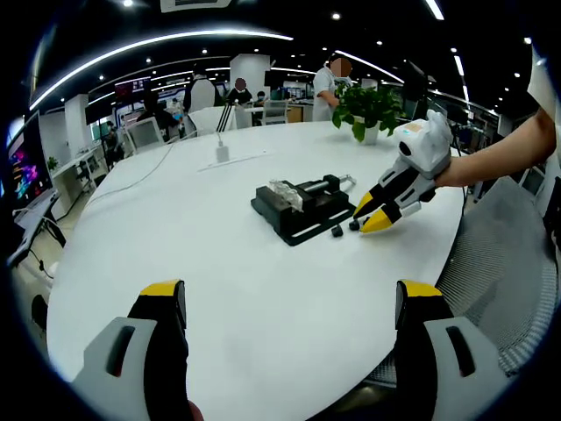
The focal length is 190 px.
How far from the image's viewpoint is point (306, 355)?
0.424 feet

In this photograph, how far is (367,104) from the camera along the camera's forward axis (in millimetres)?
671

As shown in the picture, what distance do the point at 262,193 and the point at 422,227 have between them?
29.8 centimetres

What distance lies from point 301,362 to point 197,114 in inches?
50.38

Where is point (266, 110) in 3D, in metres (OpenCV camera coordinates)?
(-0.392, -1.756, 3.121)

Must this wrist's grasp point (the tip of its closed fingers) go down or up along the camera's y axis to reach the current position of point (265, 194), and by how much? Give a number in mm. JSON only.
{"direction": "up", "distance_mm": 76}

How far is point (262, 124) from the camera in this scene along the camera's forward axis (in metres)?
3.262

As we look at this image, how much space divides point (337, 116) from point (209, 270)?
80.7 cm

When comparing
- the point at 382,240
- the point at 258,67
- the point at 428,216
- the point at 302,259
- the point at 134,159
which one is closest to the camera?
the point at 302,259

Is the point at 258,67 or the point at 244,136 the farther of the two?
the point at 258,67

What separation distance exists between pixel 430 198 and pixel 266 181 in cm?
34.1

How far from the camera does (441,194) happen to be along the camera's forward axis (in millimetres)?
394

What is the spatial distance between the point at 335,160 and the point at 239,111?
37.78 inches

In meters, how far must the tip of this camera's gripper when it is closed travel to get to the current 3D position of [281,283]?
0.093

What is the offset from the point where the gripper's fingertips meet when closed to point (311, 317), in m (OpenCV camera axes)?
(0.022, 0.056, 0.050)

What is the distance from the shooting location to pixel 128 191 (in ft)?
1.323

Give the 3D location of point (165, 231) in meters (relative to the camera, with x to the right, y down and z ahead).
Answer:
(-0.212, 0.046, 0.270)

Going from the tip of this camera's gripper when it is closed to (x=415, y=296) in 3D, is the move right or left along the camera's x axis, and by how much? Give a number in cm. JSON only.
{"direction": "right", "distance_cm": 6.7}

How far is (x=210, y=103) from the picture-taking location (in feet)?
6.801

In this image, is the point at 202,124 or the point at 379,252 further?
the point at 202,124

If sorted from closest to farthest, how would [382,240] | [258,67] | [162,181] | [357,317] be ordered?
1. [357,317]
2. [382,240]
3. [162,181]
4. [258,67]

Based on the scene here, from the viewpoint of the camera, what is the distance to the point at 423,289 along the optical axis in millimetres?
78

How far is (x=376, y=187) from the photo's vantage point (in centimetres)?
27.2

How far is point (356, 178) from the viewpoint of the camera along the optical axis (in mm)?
452

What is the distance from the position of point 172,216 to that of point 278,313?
0.270m

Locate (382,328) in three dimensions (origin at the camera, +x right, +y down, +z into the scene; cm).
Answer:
(10.0, 12.9, 14.4)
